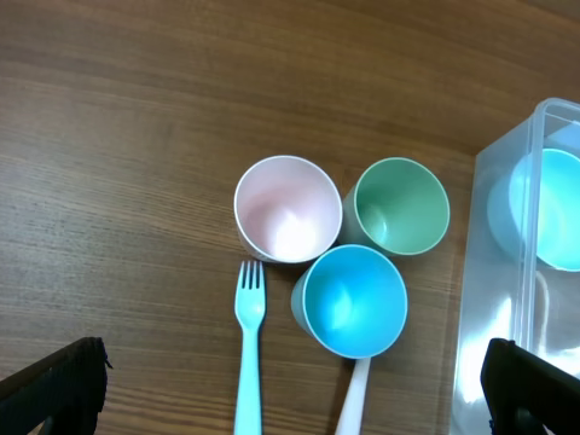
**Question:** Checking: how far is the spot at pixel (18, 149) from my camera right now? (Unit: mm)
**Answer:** 323

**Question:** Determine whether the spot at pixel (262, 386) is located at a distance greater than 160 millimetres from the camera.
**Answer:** Yep

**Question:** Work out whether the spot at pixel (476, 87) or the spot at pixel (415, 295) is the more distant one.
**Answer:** spot at pixel (476, 87)

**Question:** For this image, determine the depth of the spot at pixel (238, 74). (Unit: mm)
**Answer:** 381

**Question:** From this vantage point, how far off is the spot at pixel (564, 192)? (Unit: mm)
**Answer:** 398

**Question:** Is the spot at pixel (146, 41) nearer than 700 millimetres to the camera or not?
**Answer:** Yep

